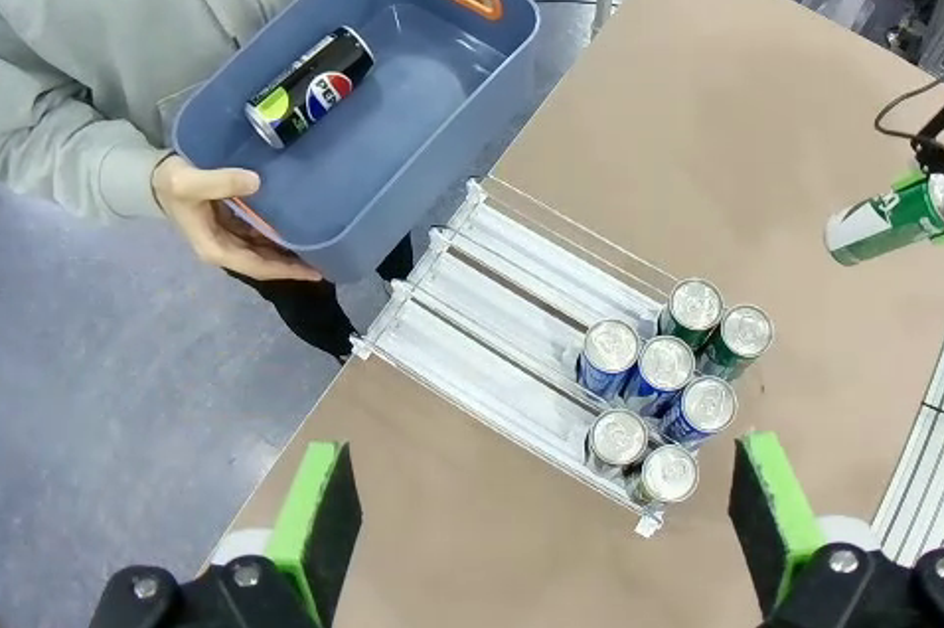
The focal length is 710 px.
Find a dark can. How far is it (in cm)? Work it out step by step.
Pixel: (690, 314)
Opposite edges: (679, 336), (707, 283)
Size in pixels = √((707 - 679)² + (336 - 283)²) = 60 px
Actual size ≈ 5.6 cm
Depth = focal length · actual size / size in pixels = 710 · 5.6 / 60 = 66.3 cm
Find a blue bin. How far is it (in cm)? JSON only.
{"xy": [431, 48], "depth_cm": 67.4}
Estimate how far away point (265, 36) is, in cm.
57.9
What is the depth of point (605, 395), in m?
0.712
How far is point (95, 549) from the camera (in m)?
1.418
